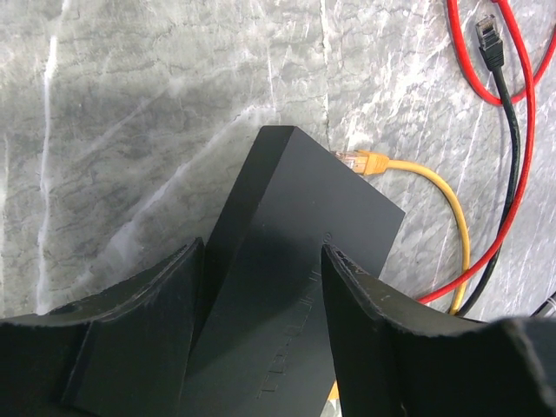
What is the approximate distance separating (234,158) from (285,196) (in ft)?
0.111

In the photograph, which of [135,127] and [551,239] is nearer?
[135,127]

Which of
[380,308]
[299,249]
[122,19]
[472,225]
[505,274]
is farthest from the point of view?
[505,274]

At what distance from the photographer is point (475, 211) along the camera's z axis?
31.3cm

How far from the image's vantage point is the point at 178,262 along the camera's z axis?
0.115 metres

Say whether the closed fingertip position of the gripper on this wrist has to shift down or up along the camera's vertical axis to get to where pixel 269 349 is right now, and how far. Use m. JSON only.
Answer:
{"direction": "down", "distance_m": 0.044}

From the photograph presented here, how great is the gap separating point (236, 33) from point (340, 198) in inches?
3.37

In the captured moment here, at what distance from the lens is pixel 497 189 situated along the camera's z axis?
33.2 centimetres

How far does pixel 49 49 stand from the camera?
0.109 m

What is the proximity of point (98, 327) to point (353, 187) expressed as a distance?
12.5cm

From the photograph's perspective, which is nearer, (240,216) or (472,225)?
(240,216)

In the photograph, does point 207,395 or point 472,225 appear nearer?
point 207,395

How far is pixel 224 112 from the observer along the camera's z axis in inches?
5.87

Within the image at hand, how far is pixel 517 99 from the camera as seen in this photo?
12.29 inches

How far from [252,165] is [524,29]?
31.1 centimetres

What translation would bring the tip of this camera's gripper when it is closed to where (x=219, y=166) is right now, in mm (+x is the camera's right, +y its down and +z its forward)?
(-20, -38, 3)

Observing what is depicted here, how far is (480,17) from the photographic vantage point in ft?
0.840

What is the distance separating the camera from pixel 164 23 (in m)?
0.128

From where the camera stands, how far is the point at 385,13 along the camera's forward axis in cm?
19.5

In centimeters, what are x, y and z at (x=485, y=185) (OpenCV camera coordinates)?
(19.4, -2.4, 31.4)

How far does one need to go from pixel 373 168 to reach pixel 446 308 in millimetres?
191

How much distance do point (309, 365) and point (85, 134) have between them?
0.142 meters

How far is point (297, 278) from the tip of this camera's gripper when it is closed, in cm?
2.0

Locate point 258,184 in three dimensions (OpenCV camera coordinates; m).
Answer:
(-0.007, -0.011, 0.139)

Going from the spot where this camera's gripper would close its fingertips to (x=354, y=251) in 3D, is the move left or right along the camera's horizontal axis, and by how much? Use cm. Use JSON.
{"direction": "right", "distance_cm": 4.5}

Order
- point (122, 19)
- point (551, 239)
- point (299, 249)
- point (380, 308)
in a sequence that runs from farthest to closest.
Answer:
1. point (551, 239)
2. point (299, 249)
3. point (122, 19)
4. point (380, 308)

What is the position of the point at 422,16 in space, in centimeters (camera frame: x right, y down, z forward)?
(9.3, -12.4, 21.6)
